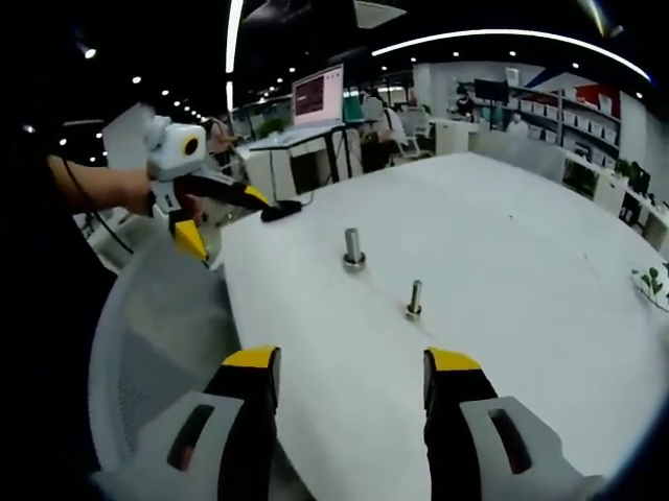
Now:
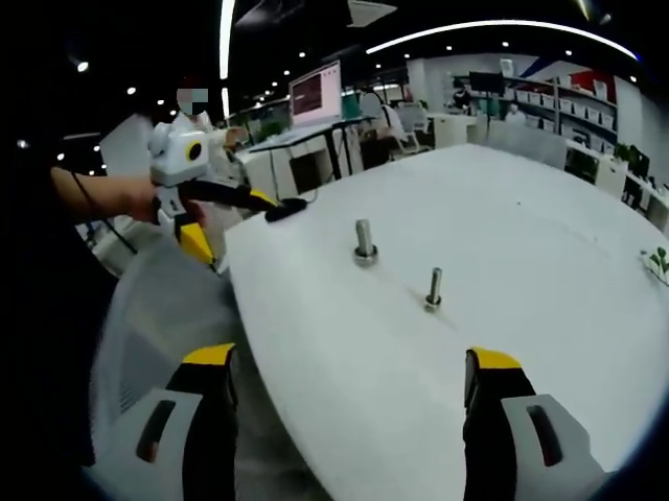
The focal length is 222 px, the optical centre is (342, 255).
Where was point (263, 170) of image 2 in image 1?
[262, 168]
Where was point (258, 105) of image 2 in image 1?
[262, 101]
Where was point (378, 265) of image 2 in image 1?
[366, 272]
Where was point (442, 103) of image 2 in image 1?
[445, 109]
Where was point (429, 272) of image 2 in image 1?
[413, 282]
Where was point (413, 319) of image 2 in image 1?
[394, 328]
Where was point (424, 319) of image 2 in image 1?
[405, 328]
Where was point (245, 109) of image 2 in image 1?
[248, 103]
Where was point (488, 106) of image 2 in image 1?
[491, 115]
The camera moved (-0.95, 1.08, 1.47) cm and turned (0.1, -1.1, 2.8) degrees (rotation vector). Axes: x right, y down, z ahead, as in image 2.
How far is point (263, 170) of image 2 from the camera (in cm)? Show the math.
In image 1: (262, 168)
Lens distortion: too large to triangulate
Estimated depth ≈ 202.0 cm
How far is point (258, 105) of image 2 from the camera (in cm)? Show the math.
In image 1: (262, 101)
Lens distortion: too large to triangulate
Estimated depth ≈ 386.1 cm
